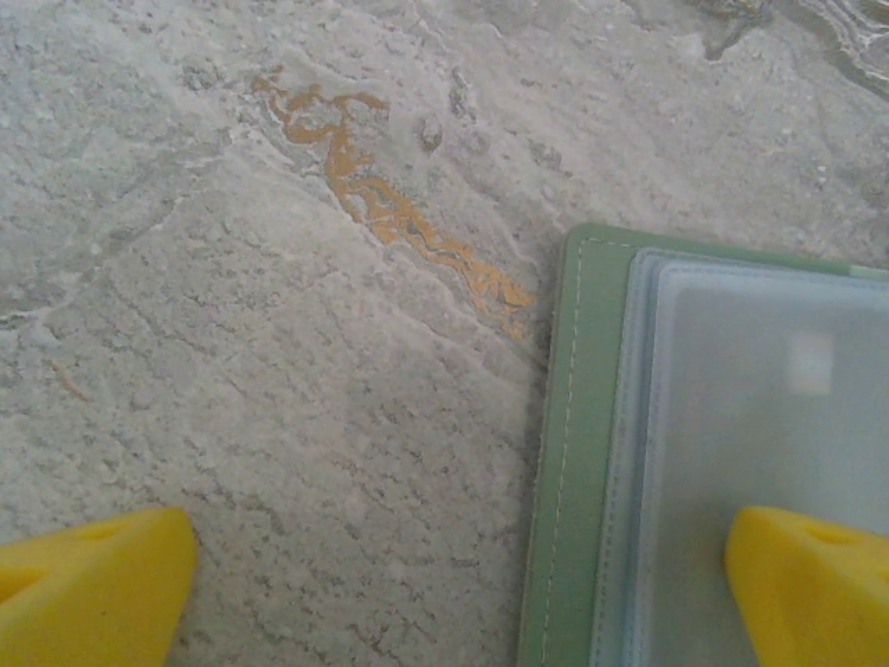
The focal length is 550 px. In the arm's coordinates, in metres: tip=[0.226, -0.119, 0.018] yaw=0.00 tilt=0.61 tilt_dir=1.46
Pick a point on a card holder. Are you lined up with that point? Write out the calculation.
Card holder: at (563, 457)
Where the gripper would land if lowered vertically: (455, 531)
Offset right in the image ≈ 0.019 m
Offset up in the image ≈ 0.013 m
Image right, in the arm's axes = (cos(yaw), sin(yaw)) = (cos(0.00), sin(0.00)) = (1.000, 0.000)
Image up, in the arm's axes = (-sin(yaw), cos(yaw)) = (0.000, 1.000)
Move = offset right * image right + offset up * image up = 0.019 * (1.000, 0.000) + 0.013 * (0.000, 1.000) = (0.019, 0.013) m
New position = tip + move = (0.226, -0.119) + (0.019, 0.013) = (0.245, -0.106) m
Distance to move = sqrt(0.019^2 + 0.013^2) = 0.023 m
Lined up (within 0.02 m)? 0.023 >= 0.02, so no
